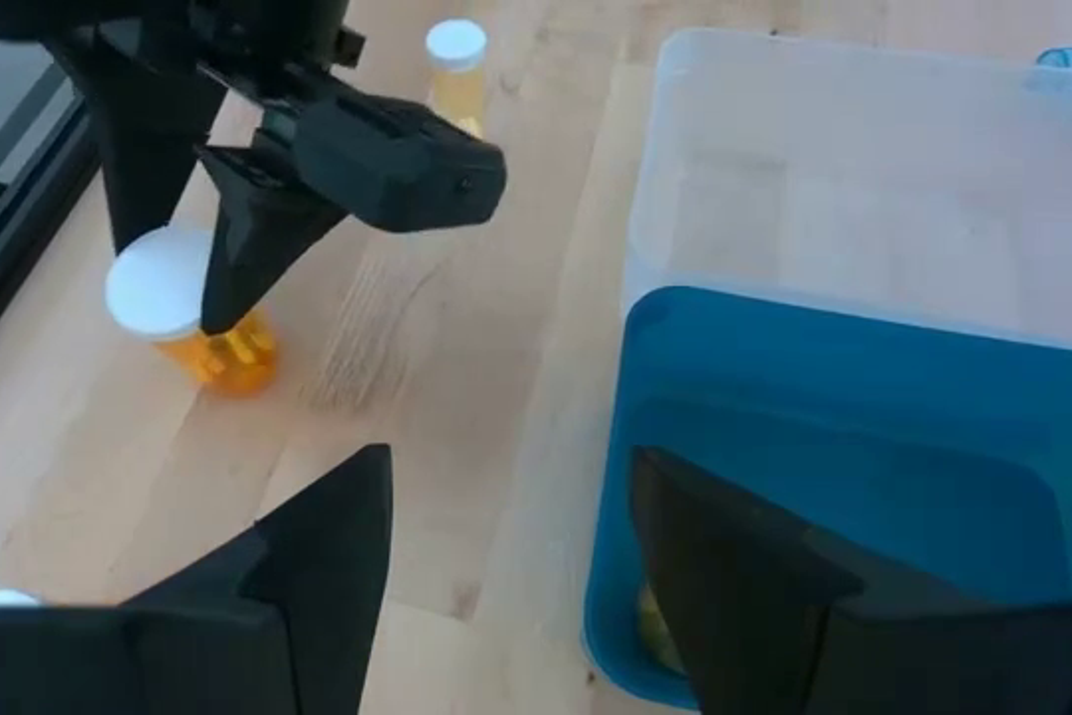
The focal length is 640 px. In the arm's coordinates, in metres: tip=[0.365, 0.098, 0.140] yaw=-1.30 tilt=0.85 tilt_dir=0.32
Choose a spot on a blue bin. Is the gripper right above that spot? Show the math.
Blue bin: pixel (898, 428)
Going straight down, the gripper lands at: (505, 603)
Gap right in the picture ≈ 0.157 m
Gap up in the picture ≈ 0.062 m
Picture right, in the arm's axes = (cos(yaw), sin(yaw)) = (cos(-1.30), sin(-1.30)) = (0.267, -0.964)
Picture up, in the arm's axes = (-sin(yaw), cos(yaw)) = (0.964, 0.267)
Move = gap right × picture right + gap up × picture up = 0.157 × (0.267, -0.964) + 0.062 × (0.964, 0.267) = (0.102, -0.135) m
New position = tip + move = (0.365, 0.098) + (0.102, -0.135) = (0.467, -0.037) m
Length of the move = √(0.102² + (-0.135)²) = 0.169 m
Lined up (within 0.02 m)? 0.169 ≥ 0.02, so no
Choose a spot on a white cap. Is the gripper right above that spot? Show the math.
White cap: pixel (457, 36)
Going straight down, the gripper lands at: (505, 603)
Gap right in the picture ≈ -0.014 m
Gap up in the picture ≈ 0.224 m
Picture right, in the arm's axes = (cos(yaw), sin(yaw)) = (cos(-1.30), sin(-1.30)) = (0.267, -0.964)
Picture up, in the arm's axes = (-sin(yaw), cos(yaw)) = (0.964, 0.267)
Move = gap right × picture right + gap up × picture up = -0.014 × (0.267, -0.964) + 0.224 × (0.964, 0.267) = (0.212, 0.073) m
New position = tip + move = (0.365, 0.098) + (0.212, 0.073) = (0.577, 0.171) m
Length of the move = √(0.212² + 0.073²) = 0.224 m
Lined up (within 0.02 m)? 0.224 ≥ 0.02, so no
